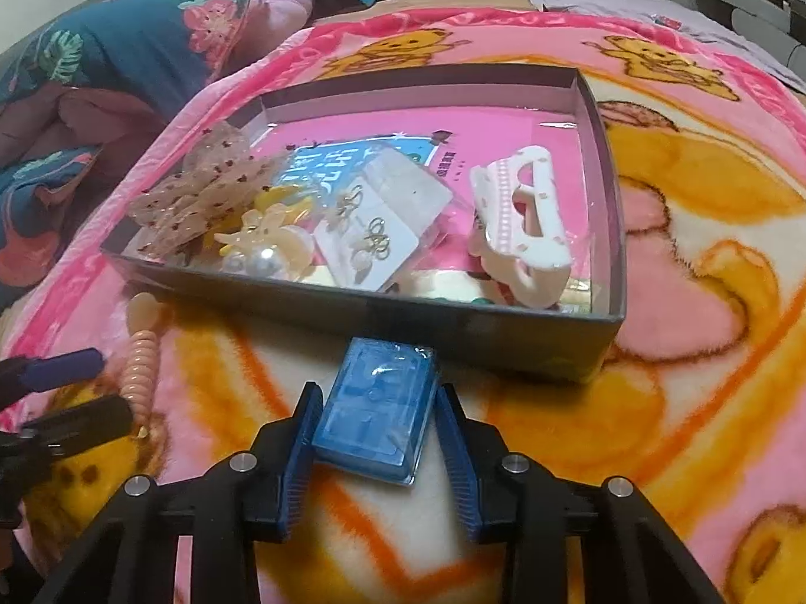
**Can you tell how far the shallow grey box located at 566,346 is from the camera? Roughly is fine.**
4 inches

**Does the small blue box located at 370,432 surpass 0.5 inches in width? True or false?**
true

